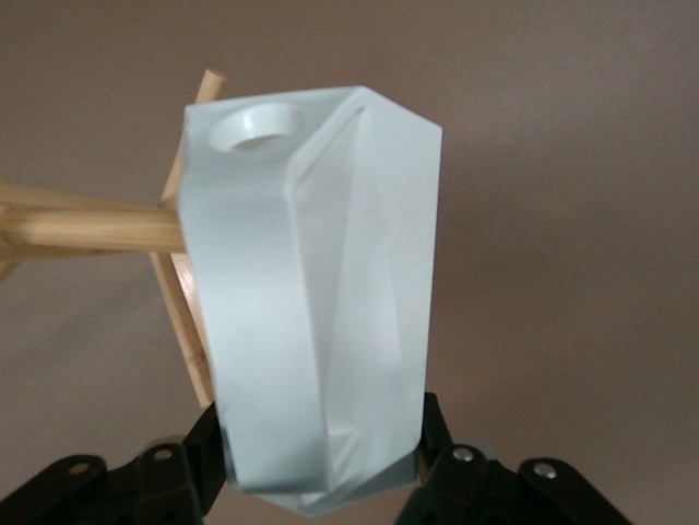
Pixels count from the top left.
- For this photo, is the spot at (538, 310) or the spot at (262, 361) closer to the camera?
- the spot at (262, 361)
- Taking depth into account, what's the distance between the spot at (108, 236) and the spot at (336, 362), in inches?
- 2.5 inches
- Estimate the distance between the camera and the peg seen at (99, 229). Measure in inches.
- 4.0 inches
